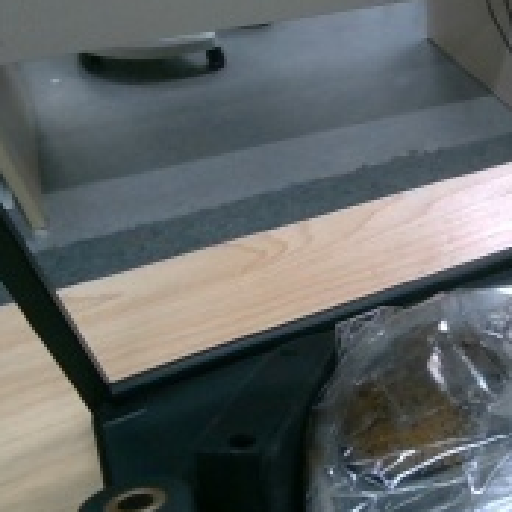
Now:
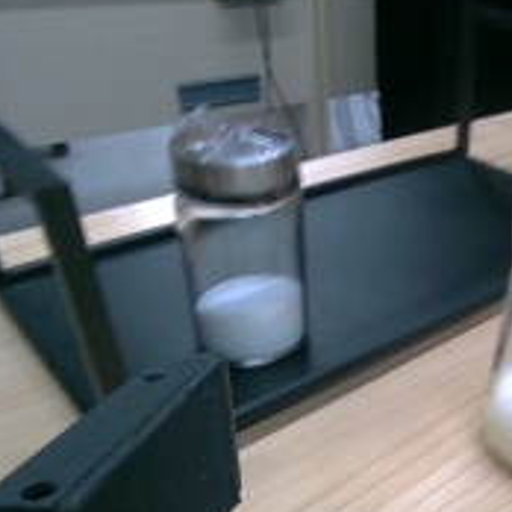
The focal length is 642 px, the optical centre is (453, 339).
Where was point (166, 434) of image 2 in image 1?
on the gripper
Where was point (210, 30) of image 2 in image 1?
out of view
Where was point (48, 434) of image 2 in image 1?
out of view
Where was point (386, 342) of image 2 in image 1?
out of view
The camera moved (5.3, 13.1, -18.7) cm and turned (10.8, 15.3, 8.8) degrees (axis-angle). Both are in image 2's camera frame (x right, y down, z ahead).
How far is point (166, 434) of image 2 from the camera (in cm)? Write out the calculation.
Same point in image 1: it moves with the camera, so can't triangulate
Depth ≈ 7.3 cm
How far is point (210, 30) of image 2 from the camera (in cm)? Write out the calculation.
Same point in image 1: out of view, so can't triangulate
Depth ≈ 152.0 cm
